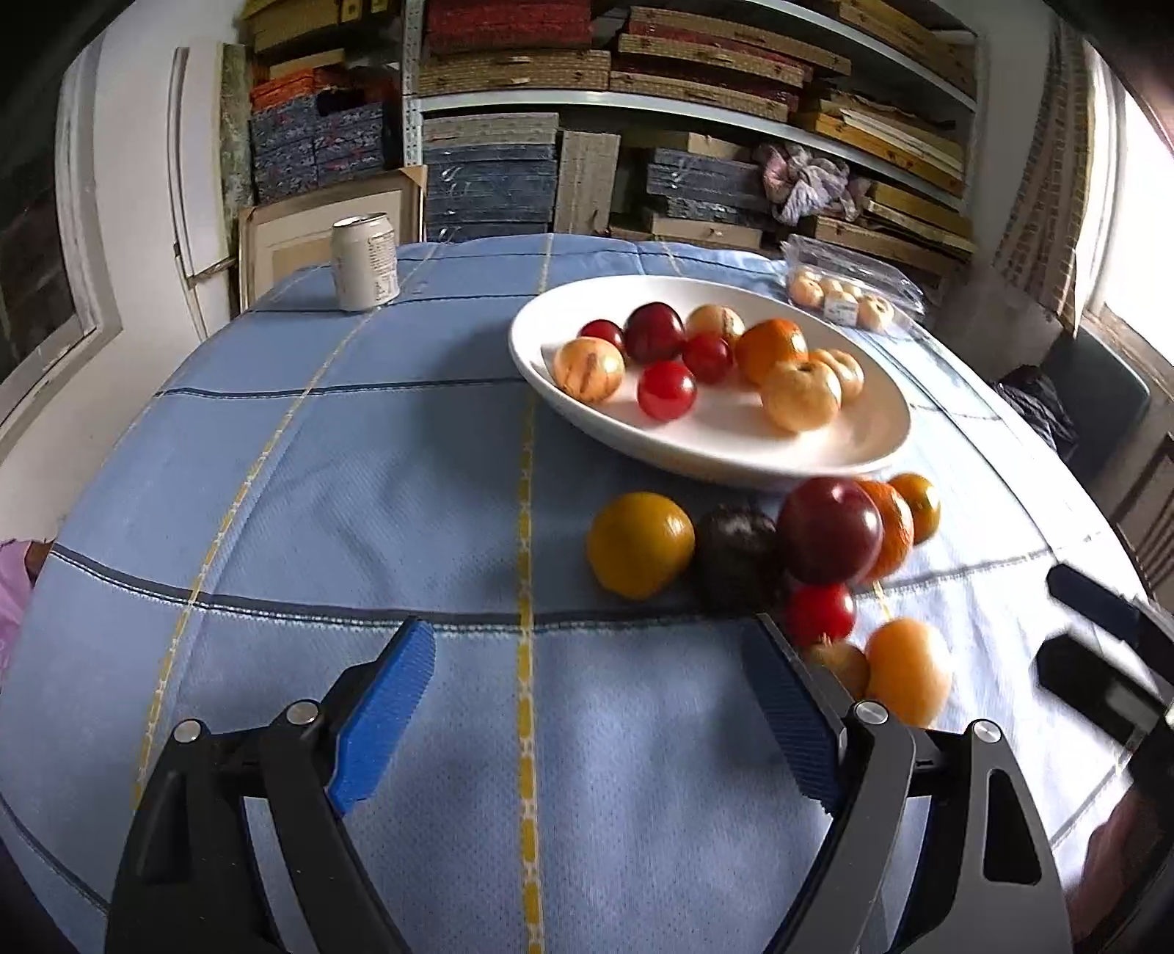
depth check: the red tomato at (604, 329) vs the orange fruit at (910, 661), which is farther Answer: The red tomato
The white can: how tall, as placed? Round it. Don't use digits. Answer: Three inches
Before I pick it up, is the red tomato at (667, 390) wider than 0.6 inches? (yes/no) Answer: Yes
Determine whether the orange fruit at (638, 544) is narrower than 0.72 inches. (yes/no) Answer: No
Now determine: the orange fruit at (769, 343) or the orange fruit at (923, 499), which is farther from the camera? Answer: The orange fruit at (769, 343)
